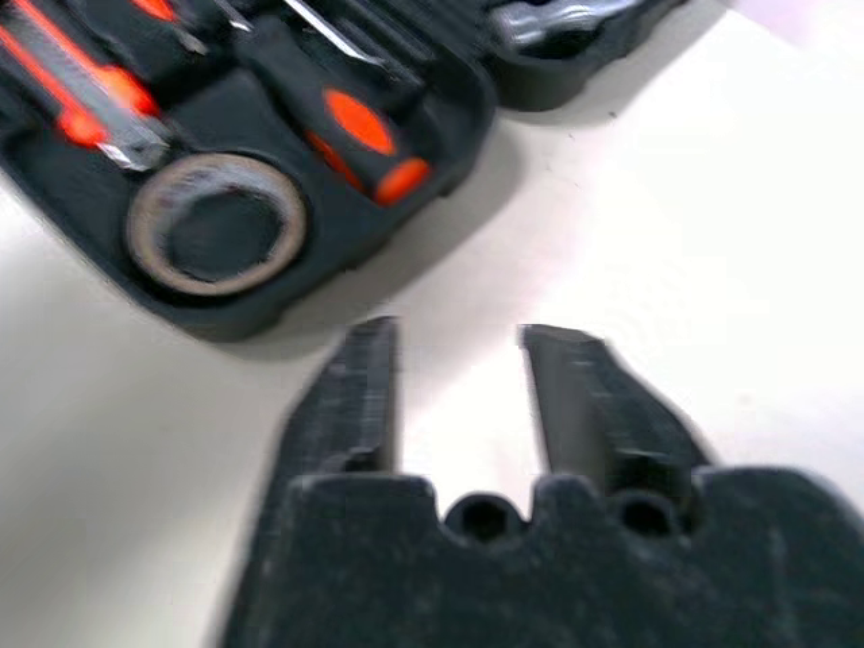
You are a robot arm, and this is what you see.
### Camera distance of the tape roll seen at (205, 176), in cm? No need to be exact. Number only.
18

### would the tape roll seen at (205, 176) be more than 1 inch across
yes

